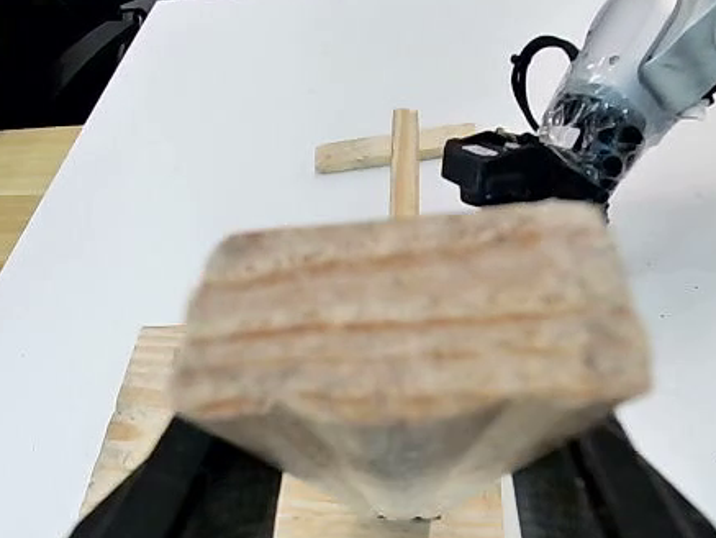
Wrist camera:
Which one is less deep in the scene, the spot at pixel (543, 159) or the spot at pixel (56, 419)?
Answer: the spot at pixel (543, 159)
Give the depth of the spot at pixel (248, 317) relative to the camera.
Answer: roughly 0.063 metres
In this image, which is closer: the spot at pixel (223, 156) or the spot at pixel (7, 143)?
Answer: the spot at pixel (223, 156)
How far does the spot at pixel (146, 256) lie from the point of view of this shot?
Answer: roughly 0.408 metres
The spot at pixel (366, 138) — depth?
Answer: roughly 0.427 metres
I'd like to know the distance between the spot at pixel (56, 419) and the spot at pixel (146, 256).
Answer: roughly 0.136 metres
